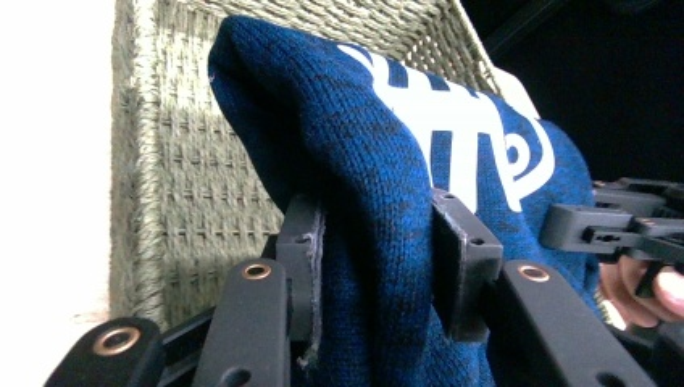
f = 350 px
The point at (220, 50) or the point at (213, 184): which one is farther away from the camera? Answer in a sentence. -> The point at (213, 184) is the more distant one.
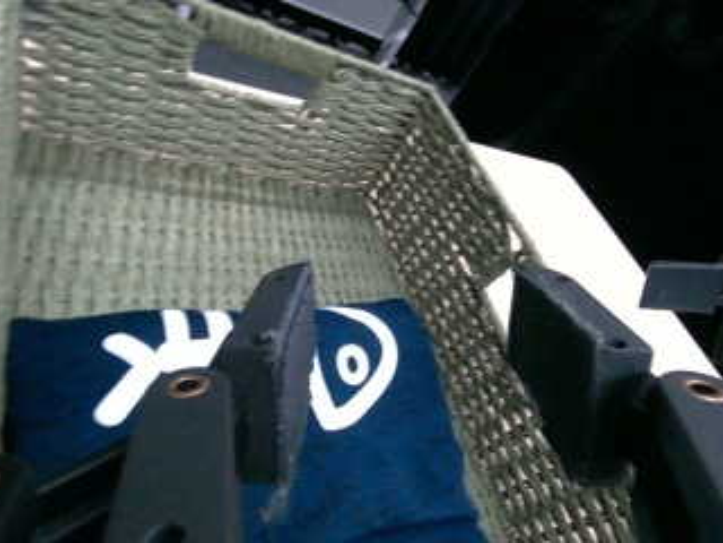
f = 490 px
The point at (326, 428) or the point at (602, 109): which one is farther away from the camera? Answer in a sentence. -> The point at (602, 109) is the more distant one.
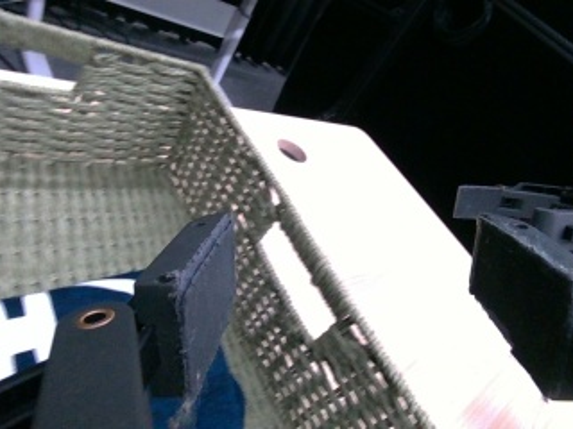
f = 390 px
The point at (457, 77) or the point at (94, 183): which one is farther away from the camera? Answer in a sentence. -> The point at (457, 77) is the more distant one.
